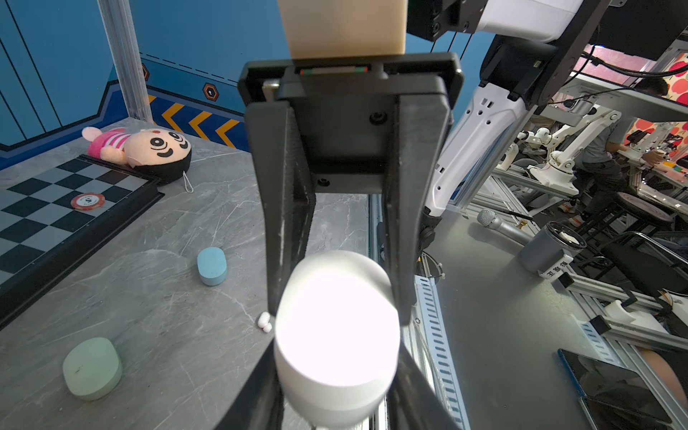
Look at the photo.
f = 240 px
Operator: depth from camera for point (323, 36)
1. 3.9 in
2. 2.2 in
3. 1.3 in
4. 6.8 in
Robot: 1
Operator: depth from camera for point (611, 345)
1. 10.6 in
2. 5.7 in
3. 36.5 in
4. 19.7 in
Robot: 4
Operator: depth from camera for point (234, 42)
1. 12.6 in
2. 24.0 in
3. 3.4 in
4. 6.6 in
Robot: 2
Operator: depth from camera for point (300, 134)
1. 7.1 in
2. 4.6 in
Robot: 2
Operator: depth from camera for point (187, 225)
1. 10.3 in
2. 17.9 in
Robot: 2
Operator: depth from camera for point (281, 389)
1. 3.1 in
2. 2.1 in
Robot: 1
